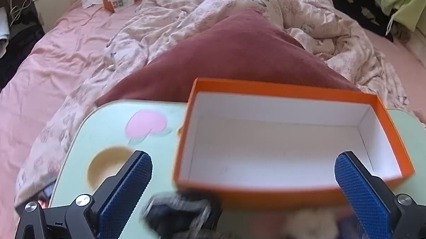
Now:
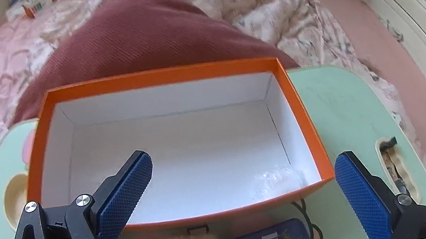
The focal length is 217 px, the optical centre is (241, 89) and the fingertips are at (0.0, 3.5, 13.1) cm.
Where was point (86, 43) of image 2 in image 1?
[216, 50]
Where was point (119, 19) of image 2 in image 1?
[247, 38]
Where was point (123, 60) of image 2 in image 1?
[256, 72]
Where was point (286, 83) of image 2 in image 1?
[383, 114]
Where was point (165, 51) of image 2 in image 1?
[291, 73]
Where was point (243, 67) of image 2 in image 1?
[351, 97]
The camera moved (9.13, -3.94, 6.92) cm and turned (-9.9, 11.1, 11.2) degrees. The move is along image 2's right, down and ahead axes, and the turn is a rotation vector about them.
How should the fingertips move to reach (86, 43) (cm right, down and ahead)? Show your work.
Same point in image 1: (216, 50)
Lens distortion: too large to triangulate
Depth by eye ~ 22.9 cm
Right of the camera ~ -20.6 cm
Down from the camera ~ -6.1 cm
Offset = (right, down, depth) - fingertips = (-20.6, -6.1, 22.9) - (0.0, 3.5, 13.1) = (-20.6, -9.6, 9.8) cm
Between the fingers? no
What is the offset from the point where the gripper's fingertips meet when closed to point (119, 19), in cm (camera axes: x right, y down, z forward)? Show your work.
Same point in image 1: (247, 38)
Lens distortion: too large to triangulate
Depth by eye ~ 25.2 cm
Right of the camera ~ -16.7 cm
Down from the camera ~ -9.6 cm
Offset = (right, down, depth) - fingertips = (-16.7, -9.6, 25.2) - (0.0, 3.5, 13.1) = (-16.7, -13.1, 12.1) cm
Between the fingers? no
